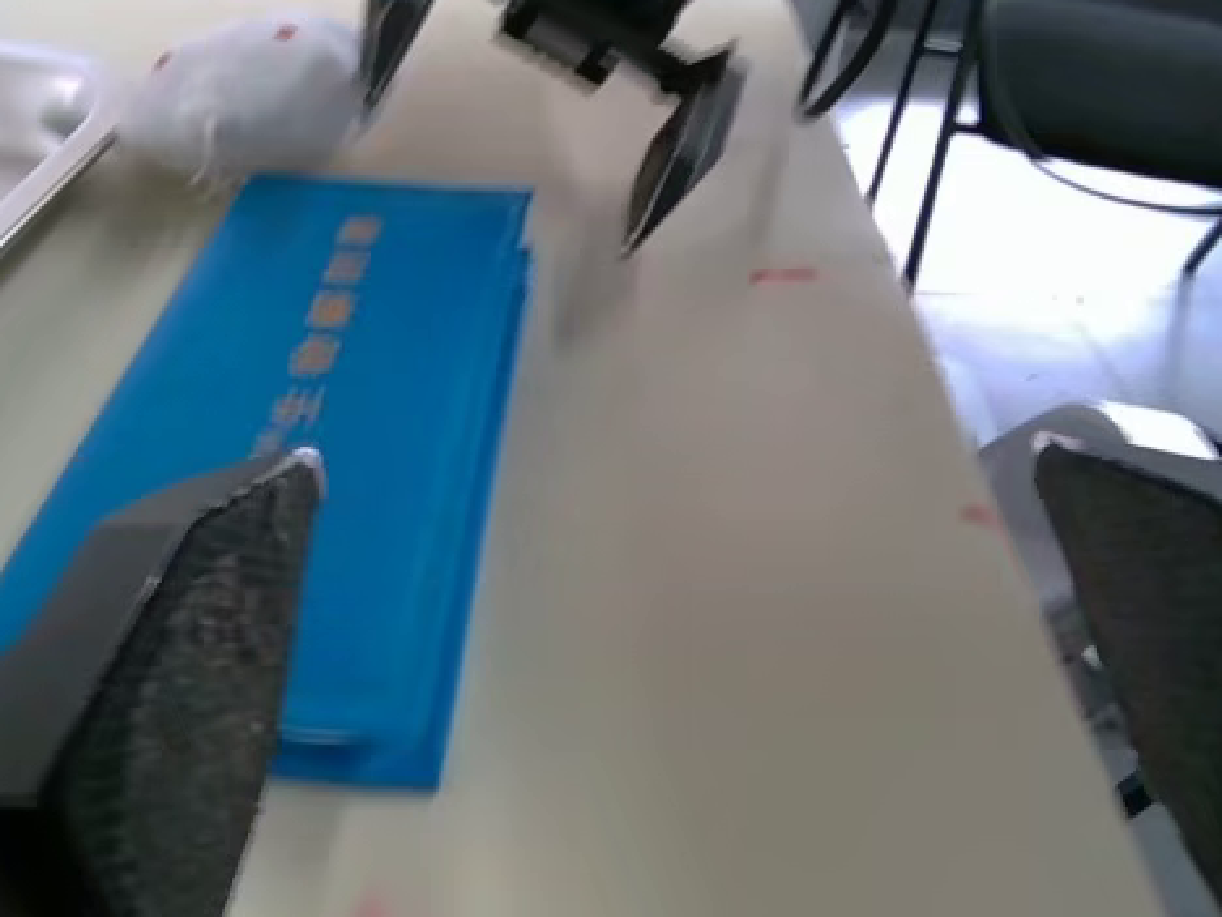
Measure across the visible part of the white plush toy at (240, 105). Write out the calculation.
Real span ≈ 4.4 cm
Opposite edges: (231, 24), (248, 174)
Span in pixels = √((248 - 231)² + (174 - 24)²) = 151 px
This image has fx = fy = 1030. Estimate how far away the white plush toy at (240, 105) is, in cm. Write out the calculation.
Depth = focal length · real span / span in pixels = 1030 · 4.4 / 151 = 30.0 cm
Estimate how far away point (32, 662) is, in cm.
6.1
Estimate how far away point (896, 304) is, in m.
0.297
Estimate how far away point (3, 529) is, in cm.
21.2
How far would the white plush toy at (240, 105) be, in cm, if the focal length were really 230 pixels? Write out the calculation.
Depth = focal length · real span / span in pixels = 230 · 4.4 / 151 = 6.7 cm
